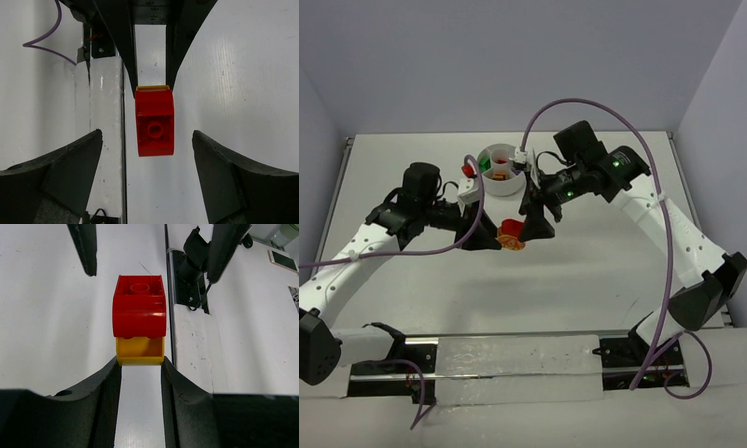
<question>What's the fingertip-to-target distance if the target is the red brick located at <154, 124>?</question>
<answer>11mm</answer>
